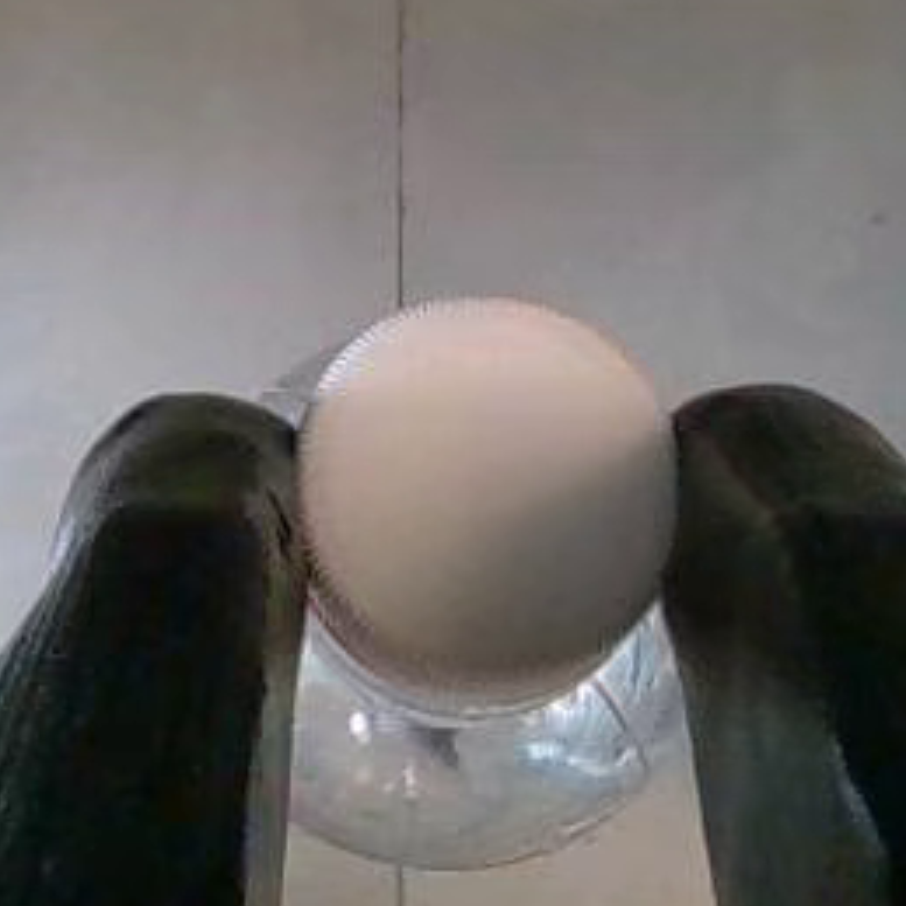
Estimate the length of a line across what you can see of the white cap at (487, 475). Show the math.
True size ≈ 2.8 cm
Endpoints: (487, 302), (487, 711)
Apparent size = 711 − 302 = 409 px
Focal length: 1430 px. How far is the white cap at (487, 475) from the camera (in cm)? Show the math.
Depth = focal length × true size ÷ apparent size = 1430 × 2.8 ÷ 409 = 9.8 cm
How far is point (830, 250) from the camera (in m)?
0.597
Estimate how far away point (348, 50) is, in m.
0.631
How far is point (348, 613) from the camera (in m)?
0.093
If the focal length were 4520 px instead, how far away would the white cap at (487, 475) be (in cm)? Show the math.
Depth = focal length × true size ÷ apparent size = 4520 × 2.8 ÷ 409 = 30.9 cm
